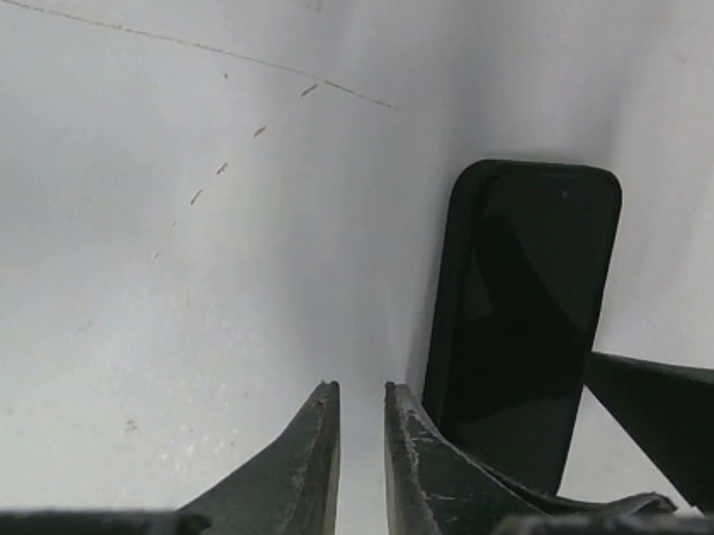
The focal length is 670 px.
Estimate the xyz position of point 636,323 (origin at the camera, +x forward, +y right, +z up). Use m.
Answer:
(0.297, 0.127, -0.025)

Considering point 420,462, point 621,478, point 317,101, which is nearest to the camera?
point 420,462

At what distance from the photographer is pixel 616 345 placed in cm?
29.5

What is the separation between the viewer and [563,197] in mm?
247

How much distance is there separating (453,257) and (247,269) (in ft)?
0.241

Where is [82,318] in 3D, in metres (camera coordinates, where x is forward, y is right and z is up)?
(0.186, -0.077, -0.014)

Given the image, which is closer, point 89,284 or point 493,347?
point 89,284

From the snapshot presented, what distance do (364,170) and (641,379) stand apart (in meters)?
0.141

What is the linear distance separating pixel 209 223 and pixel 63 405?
6.7 centimetres

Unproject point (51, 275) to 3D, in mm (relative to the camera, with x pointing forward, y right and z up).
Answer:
(179, -82, -2)

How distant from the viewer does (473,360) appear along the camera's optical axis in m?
0.246

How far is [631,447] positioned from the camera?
0.322 m

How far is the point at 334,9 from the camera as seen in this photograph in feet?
0.648

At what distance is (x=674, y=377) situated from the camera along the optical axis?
9.67 inches

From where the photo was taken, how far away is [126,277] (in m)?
0.189

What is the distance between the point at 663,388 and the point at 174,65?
0.679 feet

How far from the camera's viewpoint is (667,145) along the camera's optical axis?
0.276 m

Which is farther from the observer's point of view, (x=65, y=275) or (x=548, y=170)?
(x=548, y=170)

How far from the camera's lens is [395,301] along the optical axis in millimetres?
233

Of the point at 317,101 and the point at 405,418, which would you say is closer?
the point at 405,418

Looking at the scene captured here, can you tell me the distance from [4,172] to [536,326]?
188 millimetres

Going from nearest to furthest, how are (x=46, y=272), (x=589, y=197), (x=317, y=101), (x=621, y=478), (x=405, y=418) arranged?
(x=405, y=418), (x=46, y=272), (x=317, y=101), (x=589, y=197), (x=621, y=478)

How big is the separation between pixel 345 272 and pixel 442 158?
0.051 m
